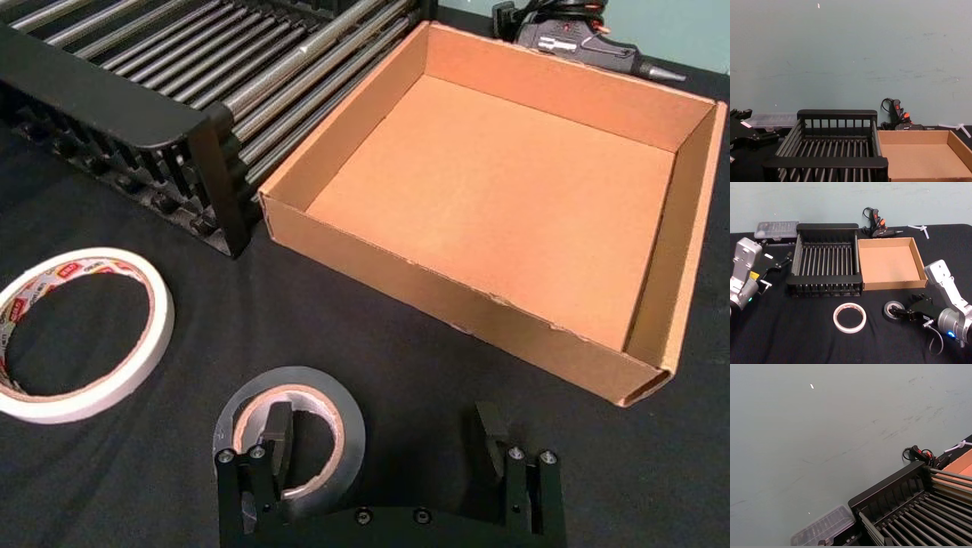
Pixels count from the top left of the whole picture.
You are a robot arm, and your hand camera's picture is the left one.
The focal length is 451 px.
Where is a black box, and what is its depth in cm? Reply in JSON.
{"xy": [126, 108], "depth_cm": 18.9}
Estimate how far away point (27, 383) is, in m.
0.214
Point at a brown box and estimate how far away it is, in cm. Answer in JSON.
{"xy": [457, 301], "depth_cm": 20.8}
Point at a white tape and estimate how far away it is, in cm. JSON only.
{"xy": [79, 332], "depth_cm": 22.9}
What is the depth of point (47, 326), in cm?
23.1
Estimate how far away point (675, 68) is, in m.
0.356
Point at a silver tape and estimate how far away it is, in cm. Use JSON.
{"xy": [290, 394], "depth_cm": 19.3}
